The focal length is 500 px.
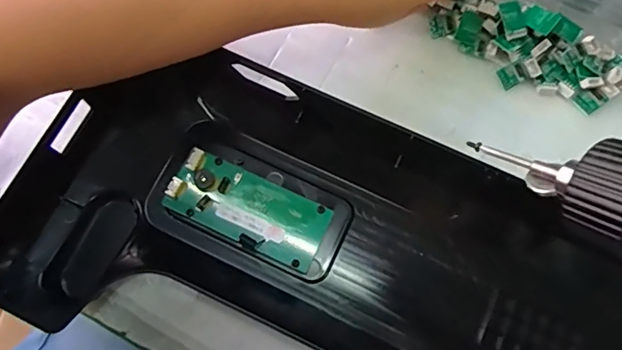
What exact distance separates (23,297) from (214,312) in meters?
0.12

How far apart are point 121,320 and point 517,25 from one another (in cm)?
34.8

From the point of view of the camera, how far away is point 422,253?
345 mm

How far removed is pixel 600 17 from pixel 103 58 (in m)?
0.34

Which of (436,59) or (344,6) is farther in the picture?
(436,59)

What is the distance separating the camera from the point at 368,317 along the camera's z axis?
0.34 meters

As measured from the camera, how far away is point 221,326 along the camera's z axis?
0.33 meters

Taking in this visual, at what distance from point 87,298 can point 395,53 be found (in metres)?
0.28

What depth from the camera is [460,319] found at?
331 mm

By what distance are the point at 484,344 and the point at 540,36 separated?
22.5 cm

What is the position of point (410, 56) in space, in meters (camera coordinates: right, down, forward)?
(0.077, -0.092, 0.384)

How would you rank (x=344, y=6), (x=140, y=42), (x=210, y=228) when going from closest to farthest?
(x=140, y=42)
(x=344, y=6)
(x=210, y=228)

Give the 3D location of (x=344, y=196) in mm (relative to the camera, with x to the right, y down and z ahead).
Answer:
(23, 15, 351)

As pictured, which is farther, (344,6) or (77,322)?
(77,322)

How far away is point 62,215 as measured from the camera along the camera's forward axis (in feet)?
1.06

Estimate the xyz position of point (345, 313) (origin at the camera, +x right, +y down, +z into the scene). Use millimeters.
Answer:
(23, 93, 335)

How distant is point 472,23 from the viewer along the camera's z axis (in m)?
0.38

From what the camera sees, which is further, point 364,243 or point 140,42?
point 364,243

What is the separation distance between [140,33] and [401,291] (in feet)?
0.75

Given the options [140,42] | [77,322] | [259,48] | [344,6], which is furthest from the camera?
[77,322]

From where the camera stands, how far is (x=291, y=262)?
0.33 metres

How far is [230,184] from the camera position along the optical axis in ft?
1.12

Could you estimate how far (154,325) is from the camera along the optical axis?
0.33 meters
